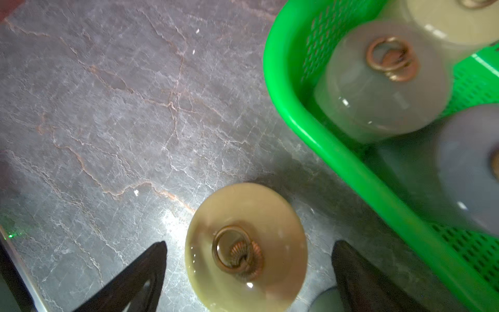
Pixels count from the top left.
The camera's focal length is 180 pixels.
Would you say the basket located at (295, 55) is left or right of the gripper? Easy: right.
Is it an upward or downward move in the gripper's image to point at the basket? Should be up.
How far forward, along the gripper's axis, is the basket from the tips of the jaws? Around 9.5 centimeters to go.
